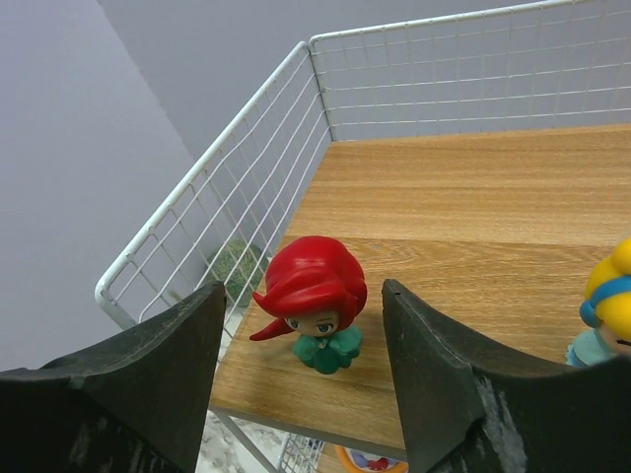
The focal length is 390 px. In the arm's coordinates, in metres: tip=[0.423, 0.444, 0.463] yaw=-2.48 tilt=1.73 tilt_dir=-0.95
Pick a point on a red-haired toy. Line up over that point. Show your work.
Red-haired toy: at (316, 295)
Going straight down, the gripper lands at: (302, 289)
Offset right in the image: about 0.011 m
Offset up in the image: about -0.023 m
Image right, in the arm's axes = (cos(yaw), sin(yaw)) = (cos(-2.48), sin(-2.48)) = (-0.789, -0.614)
Image up, in the arm's axes = (-sin(yaw), cos(yaw)) = (0.614, -0.789)
Move = offset right * image right + offset up * image up = 0.011 * (-0.789, -0.614) + (-0.023) * (0.614, -0.789) = (-0.023, 0.011) m
Target = tip + move = (0.423, 0.444) + (-0.023, 0.011) = (0.400, 0.455) m
Distance to move = sqrt((-0.023)^2 + 0.011^2) = 0.025 m
Lined up to begin with (within 0.02 m)? 0.025 >= 0.02, so no
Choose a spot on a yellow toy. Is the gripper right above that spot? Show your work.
Yellow toy: at (605, 309)
Going straight down, the gripper lands at: (302, 289)
Offset right in the image: about 0.085 m
Offset up in the image: about -0.039 m
Image right, in the arm's axes = (cos(yaw), sin(yaw)) = (cos(-2.48), sin(-2.48)) = (-0.789, -0.614)
Image up, in the arm's axes = (-sin(yaw), cos(yaw)) = (0.614, -0.789)
Move = offset right * image right + offset up * image up = 0.085 * (-0.789, -0.614) + (-0.039) * (0.614, -0.789) = (-0.091, -0.021) m
Target = tip + move = (0.423, 0.444) + (-0.091, -0.021) = (0.332, 0.423) m
Distance to move = sqrt((-0.091)^2 + (-0.021)^2) = 0.093 m
Lined up (within 0.02 m)? 0.093 >= 0.02, so no
